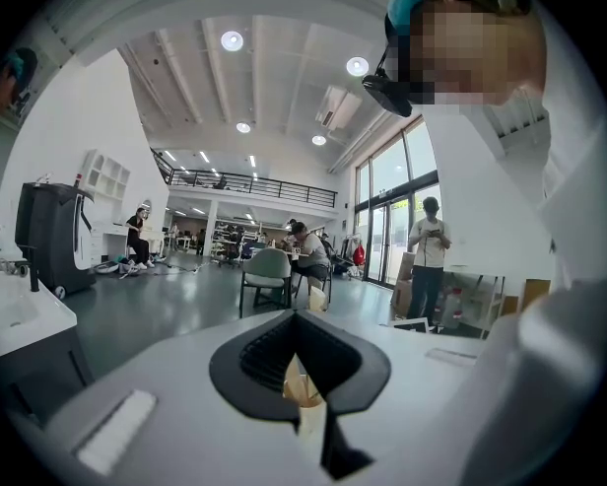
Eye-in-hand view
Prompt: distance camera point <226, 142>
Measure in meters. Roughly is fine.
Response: 5.5 m

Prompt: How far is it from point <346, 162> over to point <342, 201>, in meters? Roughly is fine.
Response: 1.7 m

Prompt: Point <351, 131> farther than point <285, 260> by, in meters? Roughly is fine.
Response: 3.6 m

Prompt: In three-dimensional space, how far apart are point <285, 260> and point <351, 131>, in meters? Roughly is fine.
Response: 6.2 m

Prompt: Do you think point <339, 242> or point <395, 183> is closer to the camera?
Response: point <395, 183>

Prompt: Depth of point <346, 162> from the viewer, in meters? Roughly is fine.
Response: 5.8 m

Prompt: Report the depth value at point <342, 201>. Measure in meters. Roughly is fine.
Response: 6.3 m

